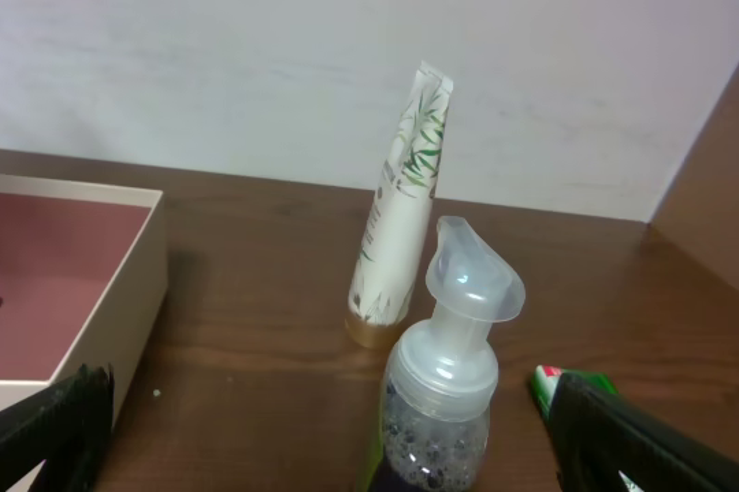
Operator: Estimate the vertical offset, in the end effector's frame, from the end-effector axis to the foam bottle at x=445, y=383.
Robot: Down: 45 millimeters
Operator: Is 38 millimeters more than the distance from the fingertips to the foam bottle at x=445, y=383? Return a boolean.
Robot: False
